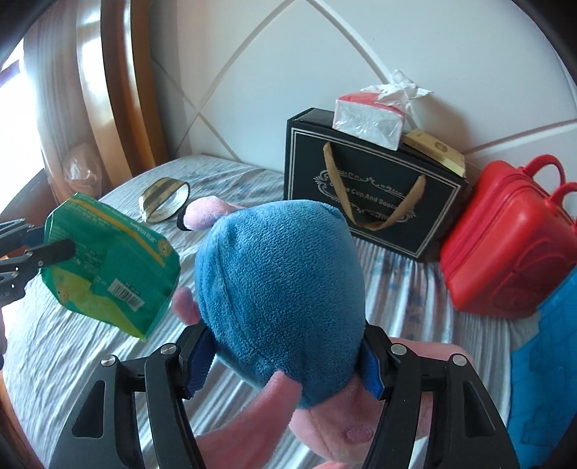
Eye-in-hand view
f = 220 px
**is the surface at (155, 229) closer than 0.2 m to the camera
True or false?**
false

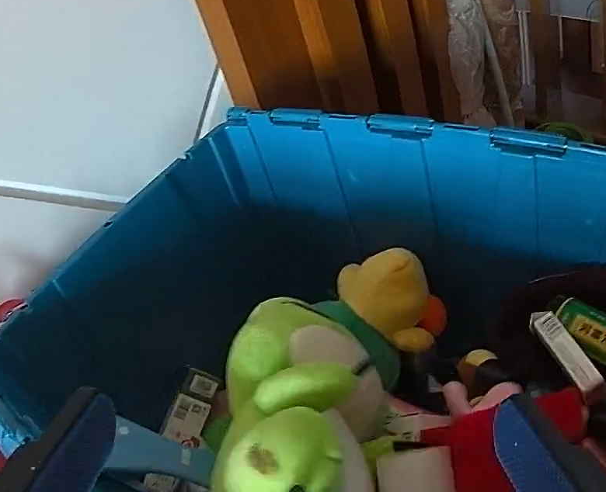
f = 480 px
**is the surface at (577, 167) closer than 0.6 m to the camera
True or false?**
true

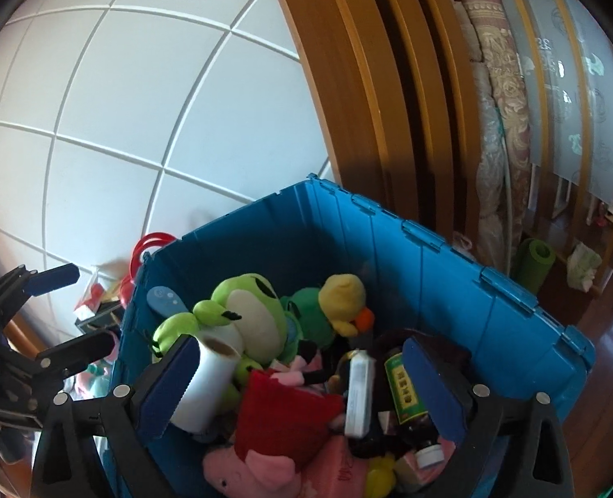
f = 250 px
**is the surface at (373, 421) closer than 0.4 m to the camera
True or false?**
true

